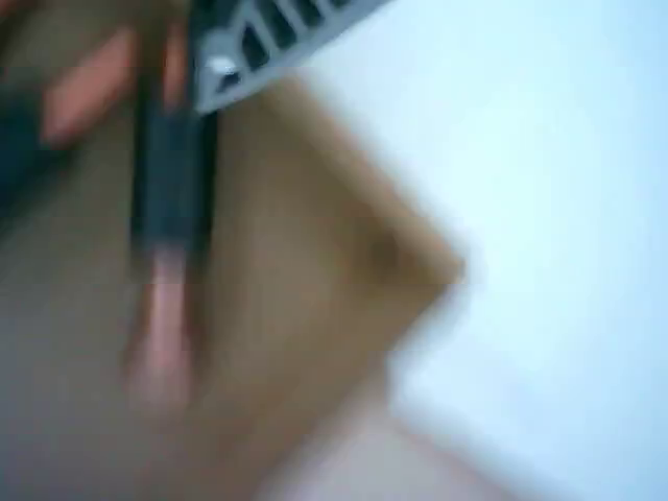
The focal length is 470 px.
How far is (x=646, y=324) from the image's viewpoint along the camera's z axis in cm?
23.7

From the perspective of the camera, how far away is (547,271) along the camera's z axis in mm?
246

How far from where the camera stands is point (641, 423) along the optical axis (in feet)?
0.726

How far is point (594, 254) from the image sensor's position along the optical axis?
0.815 feet

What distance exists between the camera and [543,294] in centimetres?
24.2

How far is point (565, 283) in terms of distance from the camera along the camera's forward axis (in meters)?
0.244

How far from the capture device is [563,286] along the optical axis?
0.799ft

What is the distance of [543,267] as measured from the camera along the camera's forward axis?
9.71 inches

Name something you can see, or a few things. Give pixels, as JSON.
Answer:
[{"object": "pinkish bolt", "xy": [158, 334]}, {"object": "dark sleeve", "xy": [168, 199]}]
